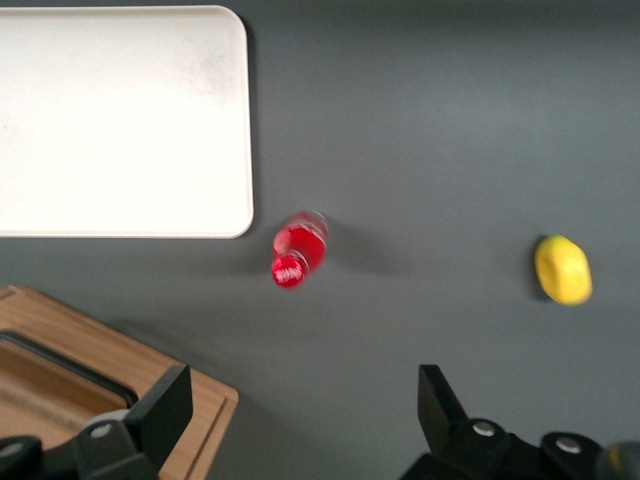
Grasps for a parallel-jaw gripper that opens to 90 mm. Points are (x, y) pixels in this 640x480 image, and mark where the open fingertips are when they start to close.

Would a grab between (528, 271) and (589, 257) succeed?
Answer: Yes

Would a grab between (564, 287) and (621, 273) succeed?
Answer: No

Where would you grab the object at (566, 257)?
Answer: [[527, 271], [590, 267]]

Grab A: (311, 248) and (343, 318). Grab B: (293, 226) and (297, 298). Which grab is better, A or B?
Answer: B

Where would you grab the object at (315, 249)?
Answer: [[276, 229], [316, 287]]

